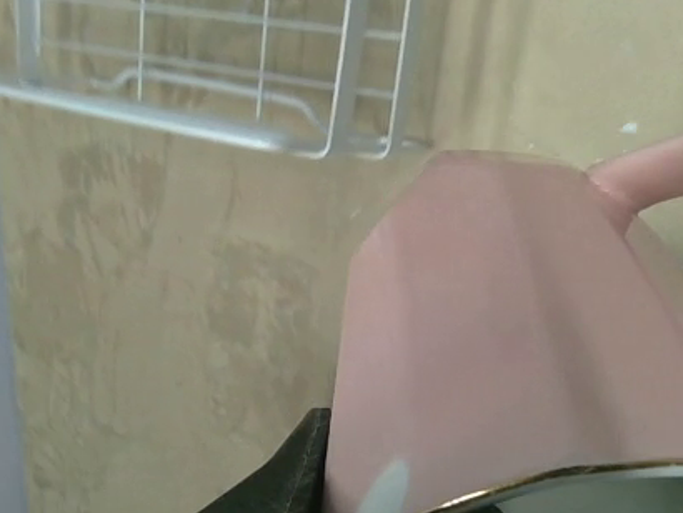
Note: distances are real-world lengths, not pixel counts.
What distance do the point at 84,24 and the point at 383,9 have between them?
0.739 feet

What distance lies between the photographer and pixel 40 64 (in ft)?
1.630

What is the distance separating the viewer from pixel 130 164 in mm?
470

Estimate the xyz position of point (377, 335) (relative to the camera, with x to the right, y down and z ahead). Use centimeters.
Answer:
(0.6, 1.3, 10.9)

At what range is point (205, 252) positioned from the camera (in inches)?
17.64

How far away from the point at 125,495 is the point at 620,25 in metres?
0.489

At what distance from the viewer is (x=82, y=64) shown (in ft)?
1.564

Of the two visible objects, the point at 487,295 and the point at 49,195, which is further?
the point at 49,195

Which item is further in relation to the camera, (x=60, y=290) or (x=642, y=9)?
(x=60, y=290)

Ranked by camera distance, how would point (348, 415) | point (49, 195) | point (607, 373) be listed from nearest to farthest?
point (607, 373) → point (348, 415) → point (49, 195)

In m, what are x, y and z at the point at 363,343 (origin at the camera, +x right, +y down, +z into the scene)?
(0.004, 0.015, 0.111)

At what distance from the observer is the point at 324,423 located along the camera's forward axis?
12.9 cm

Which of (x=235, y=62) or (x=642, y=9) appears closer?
(x=642, y=9)

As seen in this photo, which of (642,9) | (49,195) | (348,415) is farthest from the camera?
(49,195)

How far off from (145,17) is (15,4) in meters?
0.123

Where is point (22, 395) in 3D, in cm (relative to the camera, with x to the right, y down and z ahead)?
(-27.5, 12.1, 57.7)

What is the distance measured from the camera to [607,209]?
11.9 centimetres

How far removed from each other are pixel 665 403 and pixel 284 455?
0.209 feet

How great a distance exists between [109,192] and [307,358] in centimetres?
19.3

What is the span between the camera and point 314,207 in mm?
401

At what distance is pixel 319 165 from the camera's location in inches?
15.54

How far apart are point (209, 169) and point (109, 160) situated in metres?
0.090

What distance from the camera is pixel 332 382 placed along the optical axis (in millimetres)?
411
